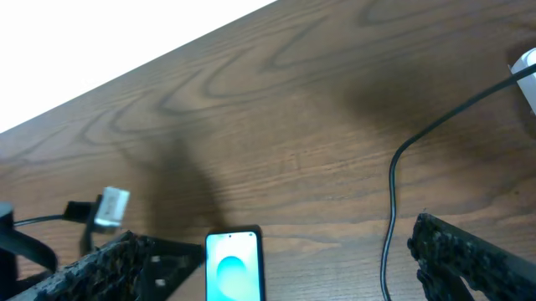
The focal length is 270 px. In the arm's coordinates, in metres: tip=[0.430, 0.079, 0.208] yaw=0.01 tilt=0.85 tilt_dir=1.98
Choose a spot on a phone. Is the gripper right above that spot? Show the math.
Phone: at (235, 262)
Going straight down, the gripper lands at: (349, 246)
Offset right in the image ~ -0.128 m
Offset up in the image ~ -0.019 m
Image right, in the arm's axes = (cos(yaw), sin(yaw)) = (cos(0.01), sin(0.01)) = (1.000, 0.010)
Image up, in the arm's axes = (-sin(yaw), cos(yaw)) = (-0.010, 1.000)
Move = offset right * image right + offset up * image up = -0.128 * (1.000, 0.010) + (-0.019) * (-0.010, 1.000) = (-0.128, -0.020) m
Target = tip + move = (0.430, 0.079) + (-0.128, -0.020) = (0.302, 0.059) m
Distance to move = sqrt((-0.128)**2 + (-0.020)**2) = 0.130 m
Lined up (within 0.02 m)? 0.130 >= 0.02, so no
